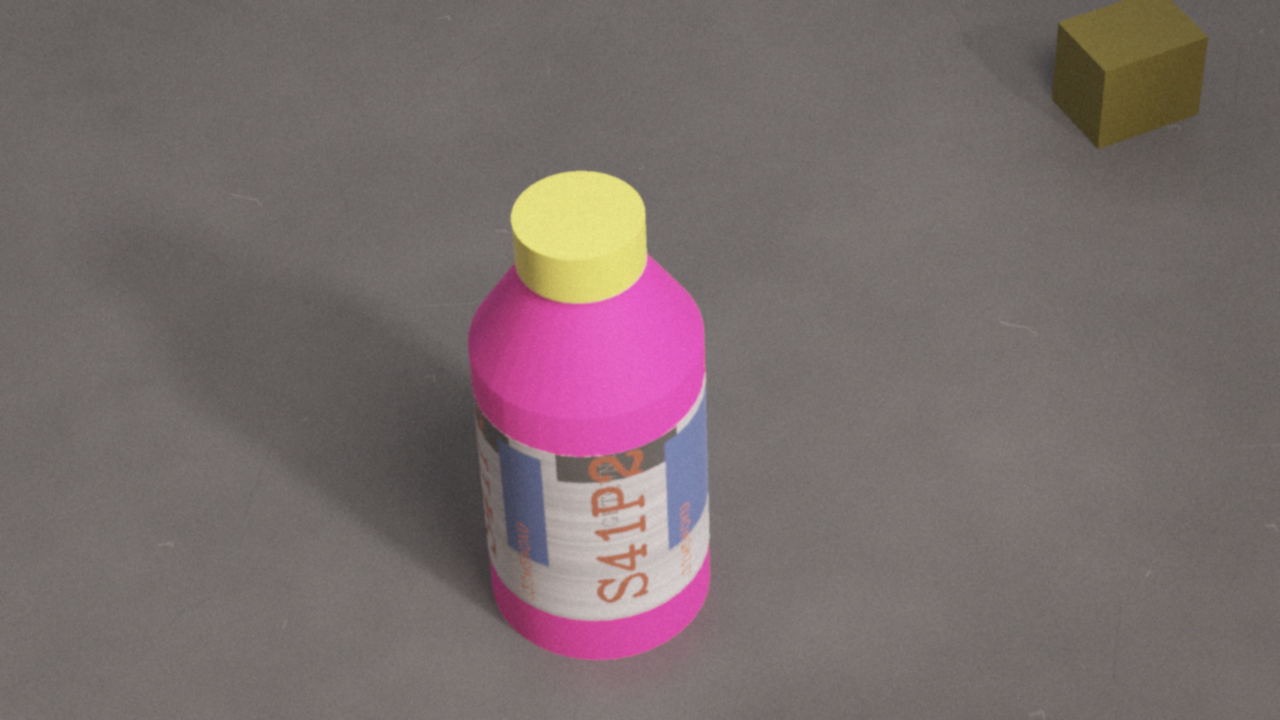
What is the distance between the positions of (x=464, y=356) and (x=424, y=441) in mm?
33

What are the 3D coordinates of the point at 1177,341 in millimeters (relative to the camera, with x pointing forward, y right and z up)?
(792, 146, 5)

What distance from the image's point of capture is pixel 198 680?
71.8 centimetres

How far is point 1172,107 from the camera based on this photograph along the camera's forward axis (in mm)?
853

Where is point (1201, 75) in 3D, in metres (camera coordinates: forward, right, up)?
(0.850, 0.164, 0.083)

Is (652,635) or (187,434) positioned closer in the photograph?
(652,635)

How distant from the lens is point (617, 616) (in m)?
0.708

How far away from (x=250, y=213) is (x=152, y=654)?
165 mm

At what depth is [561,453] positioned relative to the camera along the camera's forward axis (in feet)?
2.192

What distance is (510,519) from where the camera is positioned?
69.5 centimetres

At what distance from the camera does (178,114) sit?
0.876 m

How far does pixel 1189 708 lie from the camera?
702mm

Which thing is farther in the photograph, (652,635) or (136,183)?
(136,183)

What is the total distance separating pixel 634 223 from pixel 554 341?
32 mm

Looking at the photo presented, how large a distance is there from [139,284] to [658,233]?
0.485ft

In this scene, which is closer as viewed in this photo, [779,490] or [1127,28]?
[779,490]

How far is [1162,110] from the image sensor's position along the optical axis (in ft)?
2.795
